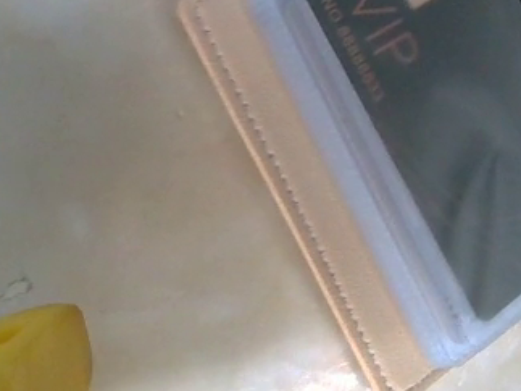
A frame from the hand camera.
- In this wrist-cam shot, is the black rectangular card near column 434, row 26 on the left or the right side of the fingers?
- Hmm, right.
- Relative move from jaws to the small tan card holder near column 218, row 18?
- Roughly 1 in to the left, 1 in up and 3 in forward.
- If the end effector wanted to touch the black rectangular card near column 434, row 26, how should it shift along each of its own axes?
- In the gripper's frame, the offset from the fingertips to the black rectangular card near column 434, row 26 is 1 in to the right, 1 in up and 3 in forward.
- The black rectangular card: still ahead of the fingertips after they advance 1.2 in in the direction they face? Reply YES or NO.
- YES
